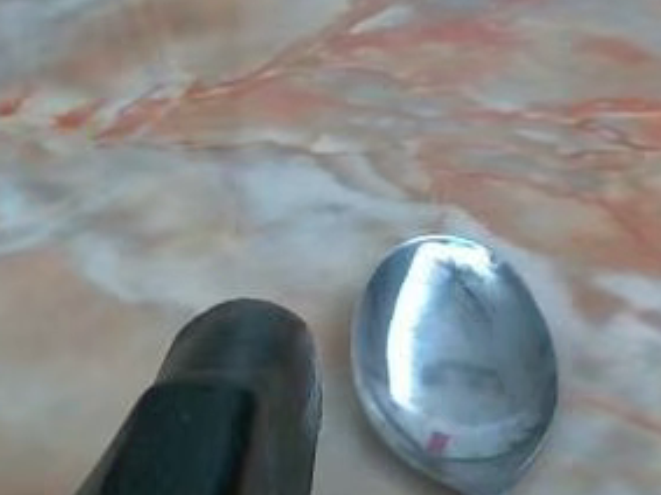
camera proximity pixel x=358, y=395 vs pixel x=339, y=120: pixel x=358, y=395
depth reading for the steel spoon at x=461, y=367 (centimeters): 17.8
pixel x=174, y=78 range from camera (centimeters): 31.6
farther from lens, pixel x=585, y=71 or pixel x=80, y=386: pixel x=585, y=71
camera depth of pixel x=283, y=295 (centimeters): 22.2
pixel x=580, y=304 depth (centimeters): 21.2
